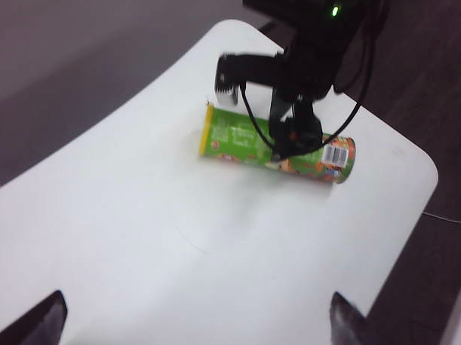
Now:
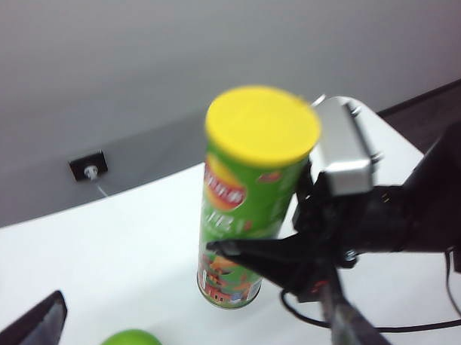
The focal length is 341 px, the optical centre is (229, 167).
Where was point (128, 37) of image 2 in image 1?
out of view
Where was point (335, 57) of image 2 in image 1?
out of view
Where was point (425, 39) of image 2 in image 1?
out of view
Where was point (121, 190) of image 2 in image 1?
[4, 169]
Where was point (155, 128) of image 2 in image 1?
[22, 91]
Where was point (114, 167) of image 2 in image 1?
out of view
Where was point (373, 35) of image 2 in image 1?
out of view
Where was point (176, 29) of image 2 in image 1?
out of view
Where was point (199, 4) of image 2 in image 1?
out of view
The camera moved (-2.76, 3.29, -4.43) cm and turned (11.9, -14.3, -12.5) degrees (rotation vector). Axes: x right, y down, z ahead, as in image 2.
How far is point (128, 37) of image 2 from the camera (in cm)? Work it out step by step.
In image 1: out of view, so can't triangulate
Depth by eye ≈ 70.5 cm
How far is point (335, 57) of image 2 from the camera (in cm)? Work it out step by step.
In image 1: out of view, so can't triangulate
Depth by eye ≈ 112.8 cm
